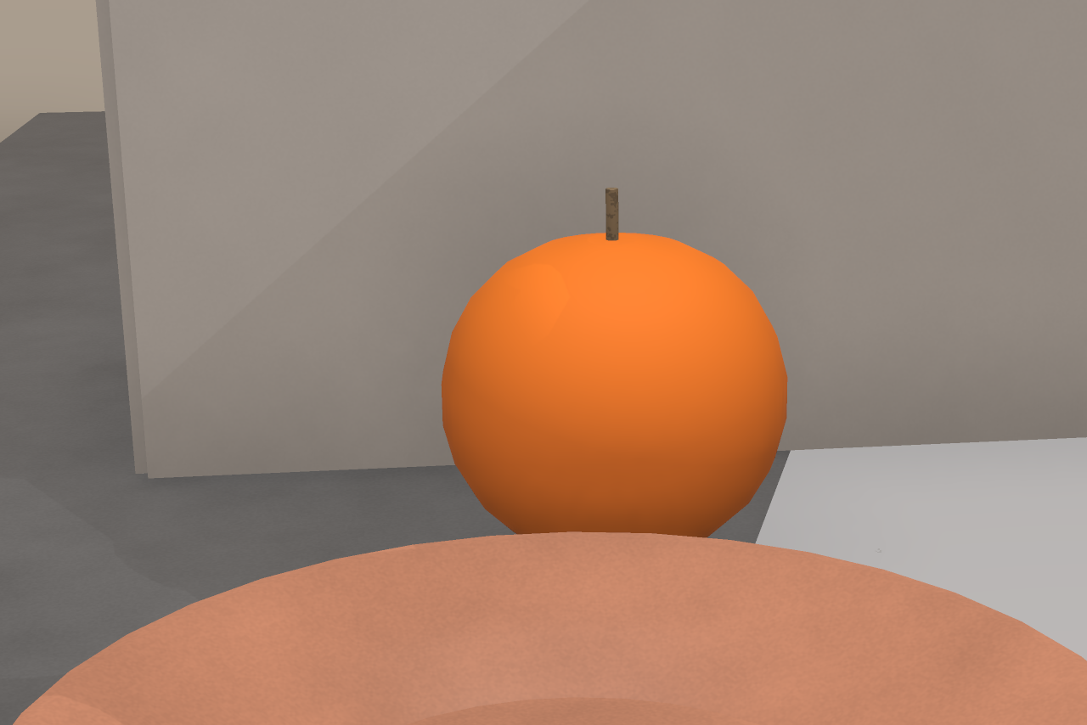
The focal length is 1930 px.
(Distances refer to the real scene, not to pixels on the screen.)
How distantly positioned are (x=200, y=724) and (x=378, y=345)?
0.493 ft

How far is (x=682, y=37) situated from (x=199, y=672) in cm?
18.6

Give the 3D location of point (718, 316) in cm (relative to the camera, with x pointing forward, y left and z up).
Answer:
(36.6, -3.3, 0.9)

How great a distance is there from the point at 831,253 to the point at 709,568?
4.72 inches

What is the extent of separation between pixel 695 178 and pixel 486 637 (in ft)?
0.46

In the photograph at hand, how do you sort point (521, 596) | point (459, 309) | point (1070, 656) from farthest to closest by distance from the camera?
point (459, 309) > point (521, 596) > point (1070, 656)

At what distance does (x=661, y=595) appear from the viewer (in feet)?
1.11

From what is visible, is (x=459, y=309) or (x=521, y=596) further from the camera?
(x=459, y=309)

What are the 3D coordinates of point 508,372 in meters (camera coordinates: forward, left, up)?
(0.363, 0.007, -0.002)

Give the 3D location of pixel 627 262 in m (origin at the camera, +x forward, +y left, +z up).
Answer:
(0.370, -0.016, 0.019)

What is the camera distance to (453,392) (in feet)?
1.23

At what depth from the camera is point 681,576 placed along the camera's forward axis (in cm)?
34.2

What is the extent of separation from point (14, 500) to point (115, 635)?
0.08 metres

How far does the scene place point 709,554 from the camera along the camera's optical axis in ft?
1.13

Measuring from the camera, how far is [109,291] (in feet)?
2.01

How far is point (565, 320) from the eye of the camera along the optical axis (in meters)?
0.36

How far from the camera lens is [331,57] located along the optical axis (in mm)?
418

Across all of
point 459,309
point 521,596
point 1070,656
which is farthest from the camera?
point 459,309

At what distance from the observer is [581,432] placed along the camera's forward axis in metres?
0.36

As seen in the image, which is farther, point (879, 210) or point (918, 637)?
point (879, 210)

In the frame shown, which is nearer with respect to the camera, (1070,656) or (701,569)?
(1070,656)

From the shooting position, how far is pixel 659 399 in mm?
357

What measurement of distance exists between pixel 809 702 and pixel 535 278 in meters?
0.10
